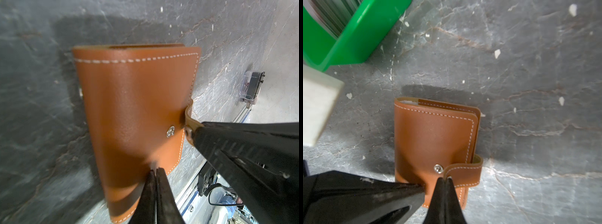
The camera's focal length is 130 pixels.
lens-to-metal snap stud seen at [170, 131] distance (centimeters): 9.2
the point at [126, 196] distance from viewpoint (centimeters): 8.2
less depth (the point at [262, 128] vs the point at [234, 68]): point at [262, 128]
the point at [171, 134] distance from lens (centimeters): 9.4
